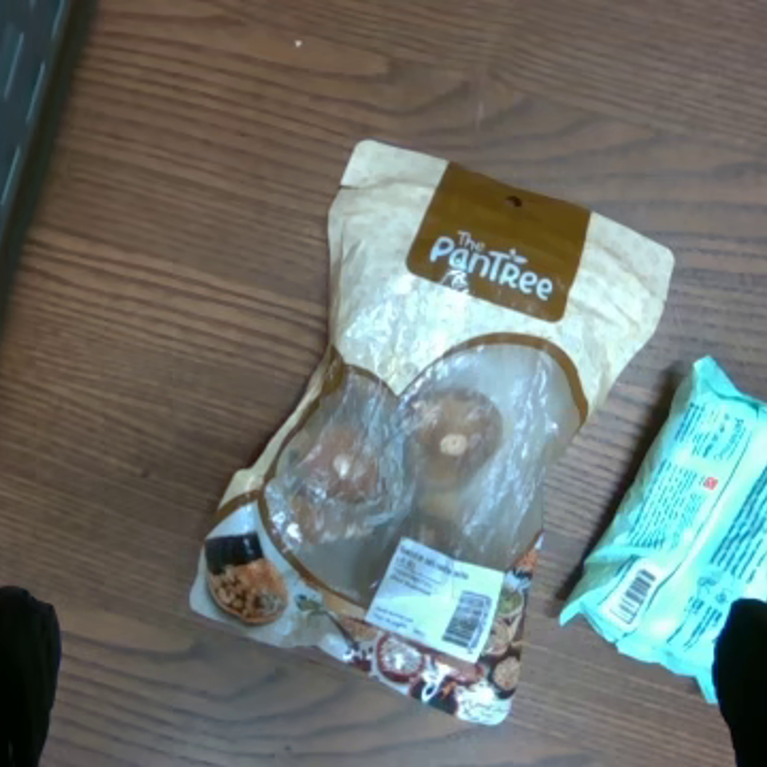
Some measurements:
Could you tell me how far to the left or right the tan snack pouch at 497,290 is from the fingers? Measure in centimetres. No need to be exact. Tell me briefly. 5 cm right, roughly.
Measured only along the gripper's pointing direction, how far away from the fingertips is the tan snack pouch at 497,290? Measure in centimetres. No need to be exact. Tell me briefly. About 20 cm.
